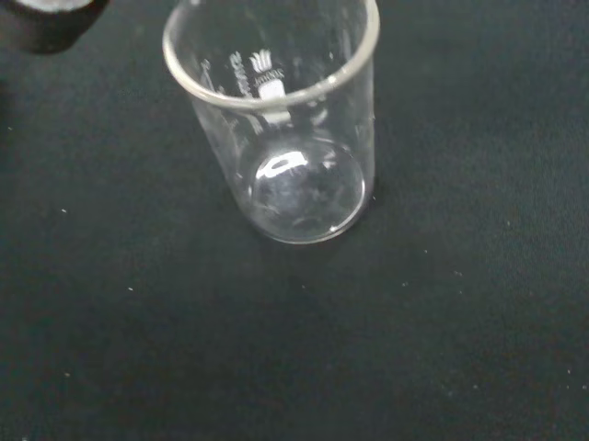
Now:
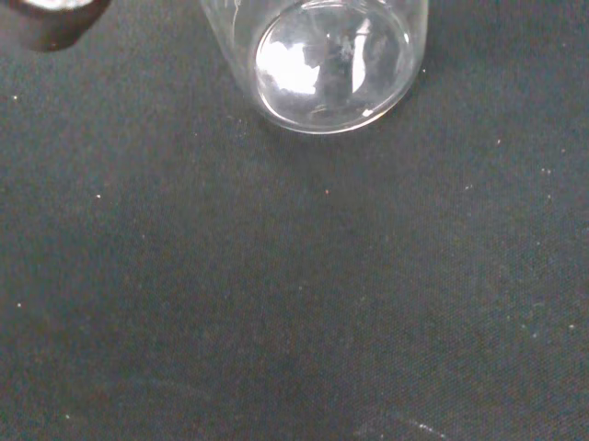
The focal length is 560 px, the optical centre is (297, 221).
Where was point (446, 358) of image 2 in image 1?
[389, 411]
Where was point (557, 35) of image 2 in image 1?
[467, 174]
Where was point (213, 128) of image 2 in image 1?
[218, 237]
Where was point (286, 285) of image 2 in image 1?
[273, 357]
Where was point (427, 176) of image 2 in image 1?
[376, 276]
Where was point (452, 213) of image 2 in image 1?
[393, 303]
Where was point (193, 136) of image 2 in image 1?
[203, 243]
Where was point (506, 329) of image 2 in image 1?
[431, 389]
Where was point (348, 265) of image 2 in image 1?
[318, 342]
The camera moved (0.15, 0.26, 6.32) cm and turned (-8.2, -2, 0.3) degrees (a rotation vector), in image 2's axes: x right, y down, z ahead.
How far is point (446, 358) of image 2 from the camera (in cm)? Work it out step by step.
In image 1: (389, 411)
Lens distortion: small
Without the rotation = (389, 411) rotated by (8.2, 2, -0.3) degrees = (406, 326)
Parallax in x = 406 - 446 = -40 px
Pixels from centre = 406 - 297 = 109 px
Depth = (focal length * move right - pixels from centre * move ahead) / parallax = (560 * 0.15 - 109 * 6.32) / (-40) = (84 - 688.88) / (-40) = -604.88 / (-40) = 15.1 cm
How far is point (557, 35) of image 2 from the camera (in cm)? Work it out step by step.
In image 1: (467, 174)
Lens distortion: small
Without the rotation = (467, 174) rotated by (8.2, 2, -0.3) degrees = (492, 90)
Parallax in x = 492 - 557 = -65 px
Pixels from centre = 492 - 297 = 195 px
Depth = (focal length * move right - pixels from centre * move ahead) / parallax = (560 * 0.15 - 195 * 6.32) / (-65) = (84 - 1232.4) / (-65) = -1148.4 / (-65) = 17.7 cm
